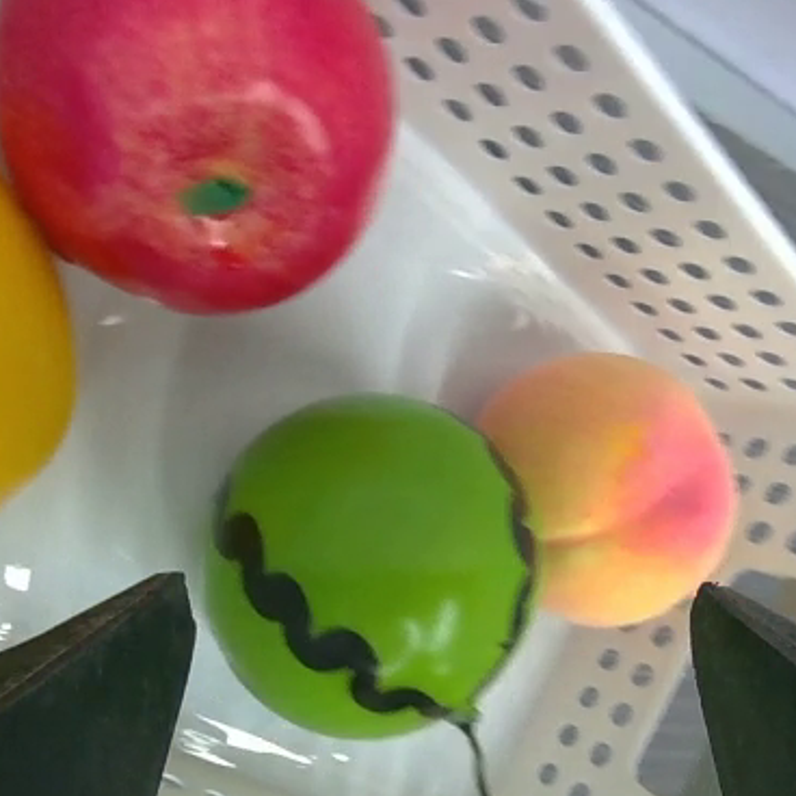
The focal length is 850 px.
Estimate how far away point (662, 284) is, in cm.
25.4
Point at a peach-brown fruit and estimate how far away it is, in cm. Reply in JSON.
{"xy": [617, 457], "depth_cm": 21.9}
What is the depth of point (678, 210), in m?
0.220
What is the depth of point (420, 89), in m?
0.227
